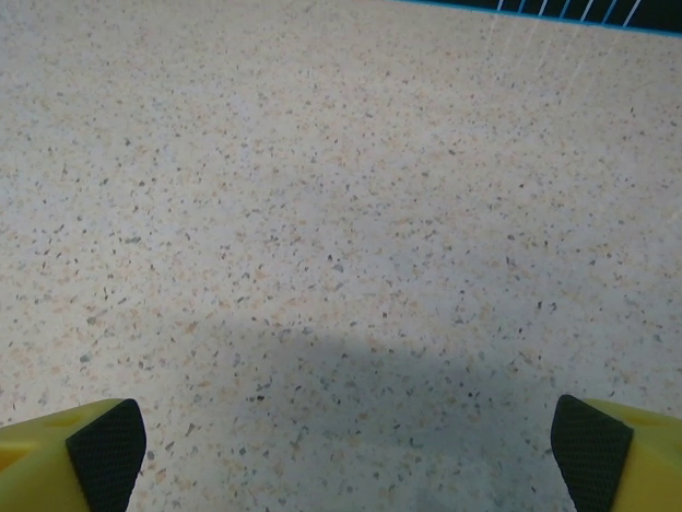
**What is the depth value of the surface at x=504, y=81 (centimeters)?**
around 30.1 centimeters

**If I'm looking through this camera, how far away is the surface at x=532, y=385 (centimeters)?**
around 17.4 centimeters

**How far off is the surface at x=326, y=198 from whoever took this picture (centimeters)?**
around 23.0 centimeters

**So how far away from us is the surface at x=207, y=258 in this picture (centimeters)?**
around 20.5 centimeters

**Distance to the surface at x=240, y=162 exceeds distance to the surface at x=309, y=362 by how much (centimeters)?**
around 6.7 centimeters

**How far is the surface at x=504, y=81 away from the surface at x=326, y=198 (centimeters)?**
around 16.9 centimeters

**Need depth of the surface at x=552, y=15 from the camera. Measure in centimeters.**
around 36.3 centimeters

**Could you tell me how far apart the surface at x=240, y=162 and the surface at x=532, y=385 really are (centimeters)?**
around 18.6 centimeters

